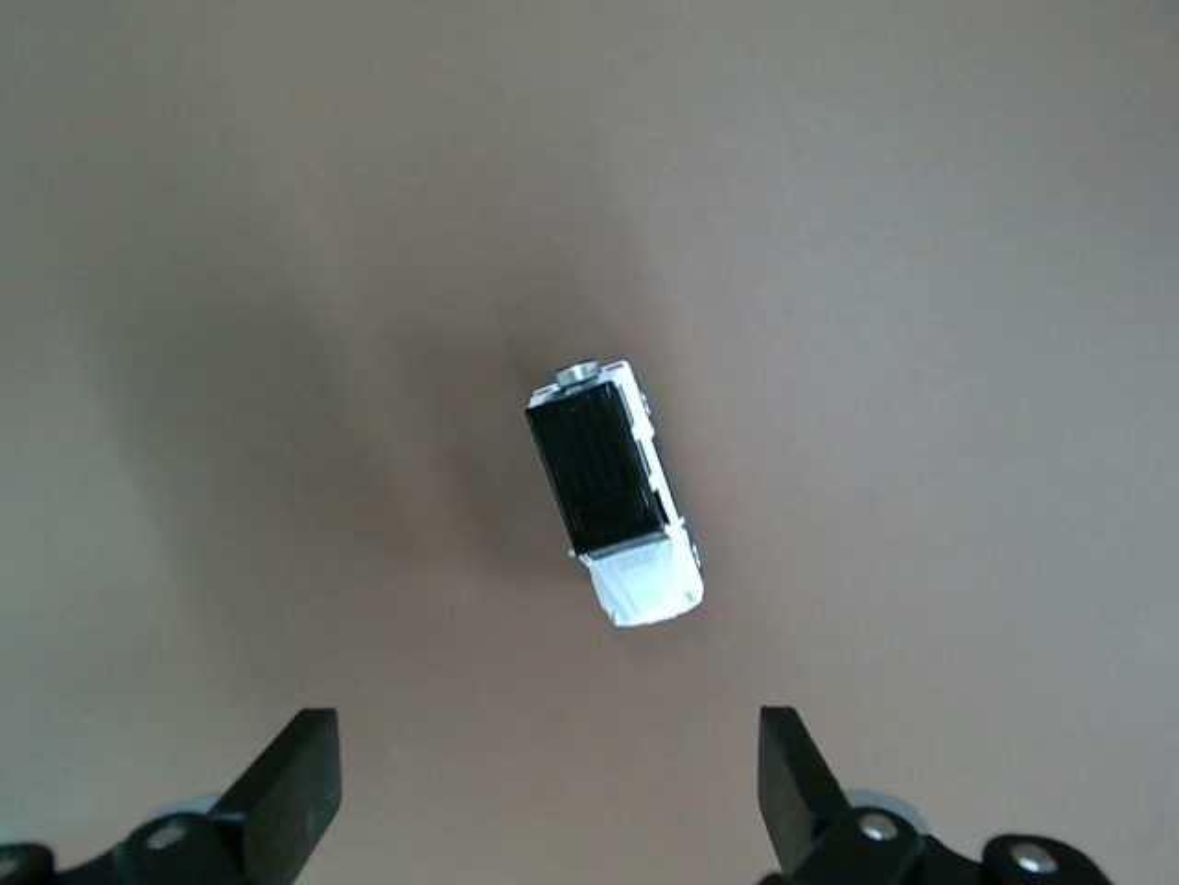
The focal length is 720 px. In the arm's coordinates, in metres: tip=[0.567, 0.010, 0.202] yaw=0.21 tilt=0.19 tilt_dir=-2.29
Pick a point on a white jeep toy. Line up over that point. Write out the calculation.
White jeep toy: at (616, 487)
Where the gripper would land: (625, 524)
Error right in the image ≈ -0.004 m
Error up in the image ≈ 0.016 m
Image right, in the arm's axes = (cos(yaw), sin(yaw)) = (cos(0.21), sin(0.21)) = (0.978, 0.208)
Image up, in the arm's axes = (-sin(yaw), cos(yaw)) = (-0.208, 0.978)
Move = error right × image right + error up × image up = -0.004 × (0.978, 0.208) + 0.016 × (-0.208, 0.978) = (-0.007, 0.015) m
Goal = tip + move = (0.567, 0.010) + (-0.007, 0.015) = (0.560, 0.025) m
Distance to move = √((-0.007)² + 0.015²) = 0.017 m
Lined up before the move (within 0.02 m)? 0.017 < 0.02, so yes
